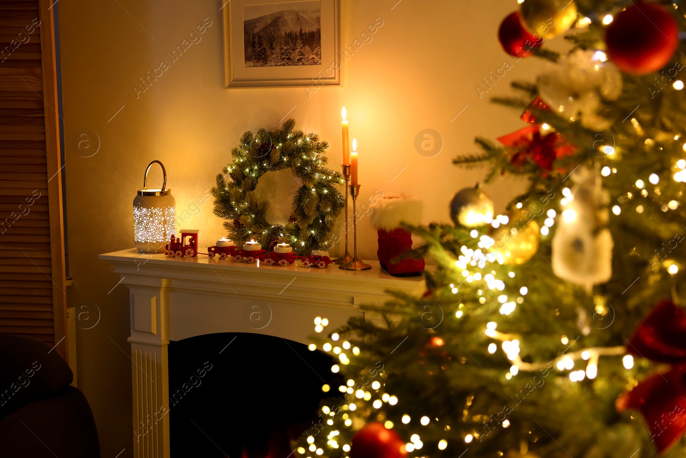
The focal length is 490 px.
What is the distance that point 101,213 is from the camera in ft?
8.04

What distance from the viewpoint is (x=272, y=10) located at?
208 centimetres

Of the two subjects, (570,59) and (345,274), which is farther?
(345,274)

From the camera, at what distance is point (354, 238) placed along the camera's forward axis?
5.99ft

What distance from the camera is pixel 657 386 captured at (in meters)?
0.54

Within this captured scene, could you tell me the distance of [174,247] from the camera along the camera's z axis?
2.03m

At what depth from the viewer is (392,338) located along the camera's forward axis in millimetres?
832

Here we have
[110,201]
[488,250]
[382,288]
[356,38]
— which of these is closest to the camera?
[488,250]

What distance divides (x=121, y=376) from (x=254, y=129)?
147 centimetres

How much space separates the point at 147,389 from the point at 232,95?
53.3 inches

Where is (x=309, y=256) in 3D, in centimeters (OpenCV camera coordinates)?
(-13, 11, 187)

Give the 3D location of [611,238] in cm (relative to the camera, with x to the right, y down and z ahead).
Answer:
(34, 1, 62)

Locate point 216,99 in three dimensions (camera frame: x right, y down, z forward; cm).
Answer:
(-58, -59, 223)

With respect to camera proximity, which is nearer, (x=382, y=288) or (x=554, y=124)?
(x=554, y=124)

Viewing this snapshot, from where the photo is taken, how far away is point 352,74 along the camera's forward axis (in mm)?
2010

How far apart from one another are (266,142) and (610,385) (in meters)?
1.67

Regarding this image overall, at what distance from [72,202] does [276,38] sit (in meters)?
1.35

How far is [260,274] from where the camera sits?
1859 mm

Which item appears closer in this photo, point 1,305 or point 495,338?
point 495,338

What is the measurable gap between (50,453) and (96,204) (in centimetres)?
121

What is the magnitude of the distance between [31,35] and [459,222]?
2090mm

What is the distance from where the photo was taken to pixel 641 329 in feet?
1.78

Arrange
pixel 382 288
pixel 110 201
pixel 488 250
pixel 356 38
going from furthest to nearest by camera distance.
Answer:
pixel 110 201, pixel 356 38, pixel 382 288, pixel 488 250
